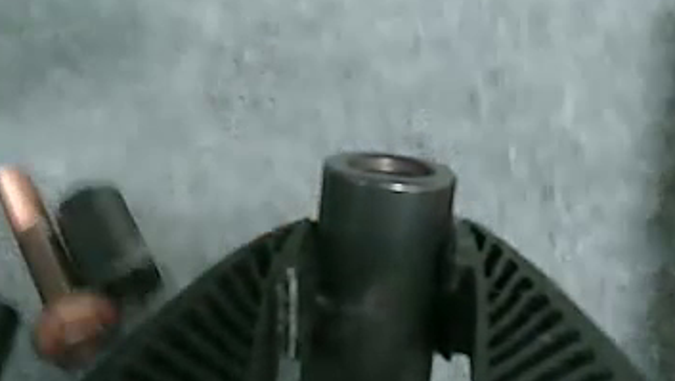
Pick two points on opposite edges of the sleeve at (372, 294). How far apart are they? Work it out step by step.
Real size ≈ 1.7 cm
Opposite edges: (317, 286), (438, 305)
Apparent size = √((438 − 317)² + (305 − 286)²) = 122 px
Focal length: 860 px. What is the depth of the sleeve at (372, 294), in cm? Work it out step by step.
Depth = focal length × real size ÷ apparent size = 860 × 1.7 ÷ 122 = 12.0 cm
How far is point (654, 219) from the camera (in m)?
0.220
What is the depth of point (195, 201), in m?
0.241
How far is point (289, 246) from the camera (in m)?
0.116
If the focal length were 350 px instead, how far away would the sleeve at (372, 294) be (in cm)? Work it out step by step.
Depth = focal length × real size ÷ apparent size = 350 × 1.7 ÷ 122 = 4.9 cm
